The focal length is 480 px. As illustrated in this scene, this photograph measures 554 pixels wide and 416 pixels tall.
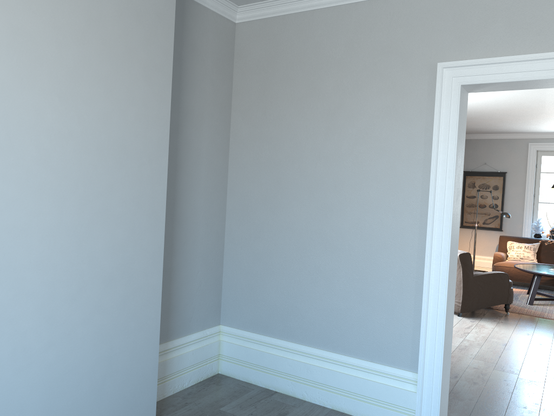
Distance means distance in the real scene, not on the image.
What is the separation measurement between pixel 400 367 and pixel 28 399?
2034 mm

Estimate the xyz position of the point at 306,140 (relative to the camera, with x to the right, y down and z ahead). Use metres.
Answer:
(0.20, -0.44, 3.30)

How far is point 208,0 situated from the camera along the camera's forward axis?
3312mm

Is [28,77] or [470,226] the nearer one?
[28,77]

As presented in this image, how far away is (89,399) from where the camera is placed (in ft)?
7.82

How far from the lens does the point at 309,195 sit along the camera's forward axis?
329 centimetres

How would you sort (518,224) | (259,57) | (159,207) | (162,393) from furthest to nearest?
(518,224)
(259,57)
(162,393)
(159,207)

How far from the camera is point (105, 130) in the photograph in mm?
2366

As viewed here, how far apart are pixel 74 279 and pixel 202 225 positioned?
50.0 inches

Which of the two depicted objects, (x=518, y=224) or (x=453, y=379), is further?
(x=518, y=224)

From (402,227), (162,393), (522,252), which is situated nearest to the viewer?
(402,227)

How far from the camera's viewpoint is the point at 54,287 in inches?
86.1

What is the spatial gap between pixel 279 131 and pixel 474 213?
6.21m

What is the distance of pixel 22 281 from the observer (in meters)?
2.06

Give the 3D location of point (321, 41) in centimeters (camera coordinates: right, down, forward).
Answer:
(30, -110, 325)

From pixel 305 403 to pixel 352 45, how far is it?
2.38 metres

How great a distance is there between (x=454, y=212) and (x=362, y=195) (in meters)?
0.57

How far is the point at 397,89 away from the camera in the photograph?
9.74ft

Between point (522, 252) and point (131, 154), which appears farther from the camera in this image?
point (522, 252)

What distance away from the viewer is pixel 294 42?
132 inches

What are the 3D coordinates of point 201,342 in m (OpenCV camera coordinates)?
(-0.55, 0.99, 3.48)

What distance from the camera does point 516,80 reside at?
260cm

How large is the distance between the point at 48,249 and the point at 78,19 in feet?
3.48
